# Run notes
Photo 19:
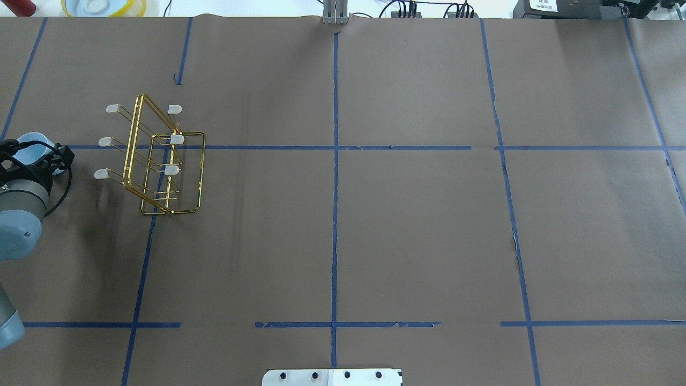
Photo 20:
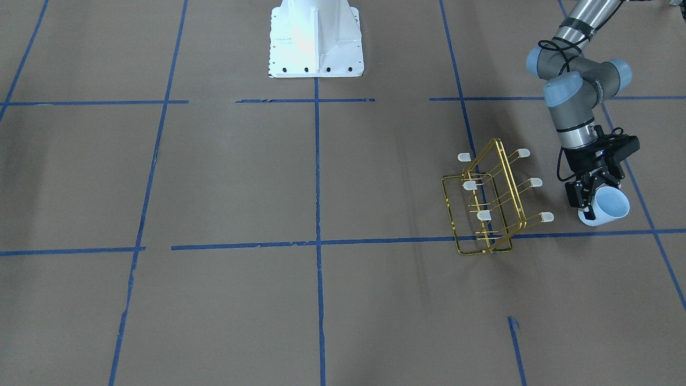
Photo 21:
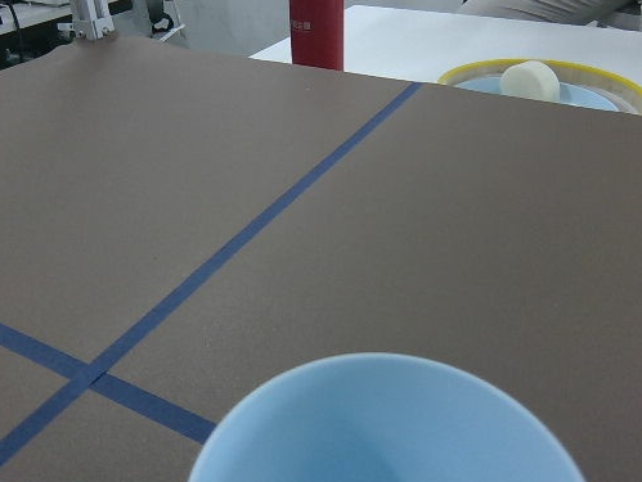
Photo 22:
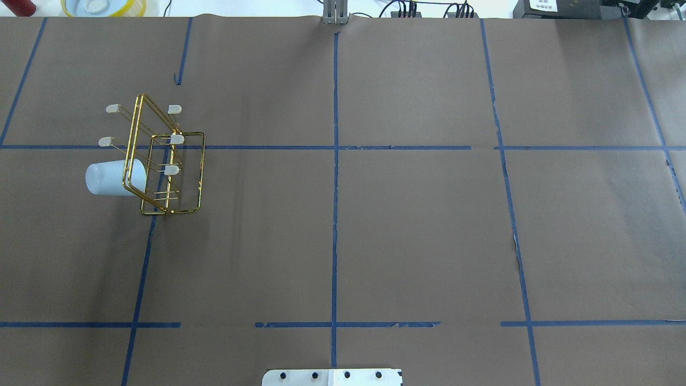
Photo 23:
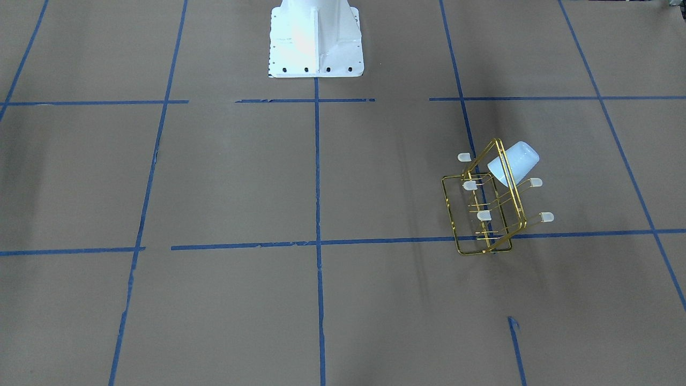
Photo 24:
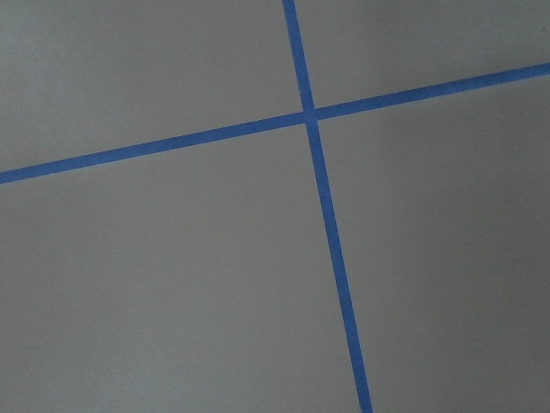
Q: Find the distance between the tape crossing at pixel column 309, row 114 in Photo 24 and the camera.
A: Roughly 35.6 centimeters
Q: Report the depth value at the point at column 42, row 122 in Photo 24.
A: Roughly 36.3 centimeters
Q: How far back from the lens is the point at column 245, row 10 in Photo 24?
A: Roughly 35.8 centimeters
